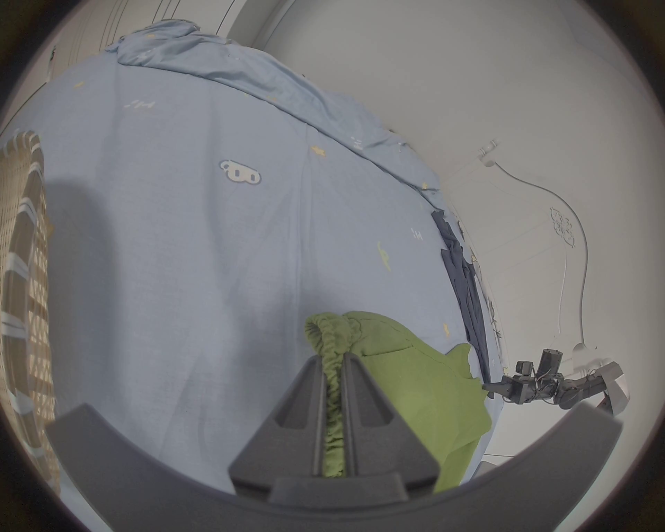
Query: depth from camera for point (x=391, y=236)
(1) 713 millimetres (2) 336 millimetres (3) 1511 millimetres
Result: 2
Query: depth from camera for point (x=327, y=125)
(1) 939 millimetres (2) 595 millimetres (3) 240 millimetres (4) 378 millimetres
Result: 4
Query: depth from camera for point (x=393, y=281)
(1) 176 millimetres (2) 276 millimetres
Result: 2
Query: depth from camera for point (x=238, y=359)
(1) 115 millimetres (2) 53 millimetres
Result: 1
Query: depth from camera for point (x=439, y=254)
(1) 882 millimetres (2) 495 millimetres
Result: 2
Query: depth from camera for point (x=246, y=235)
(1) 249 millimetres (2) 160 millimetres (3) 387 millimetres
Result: 2
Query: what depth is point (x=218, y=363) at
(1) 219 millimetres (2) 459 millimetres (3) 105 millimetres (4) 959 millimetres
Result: 3
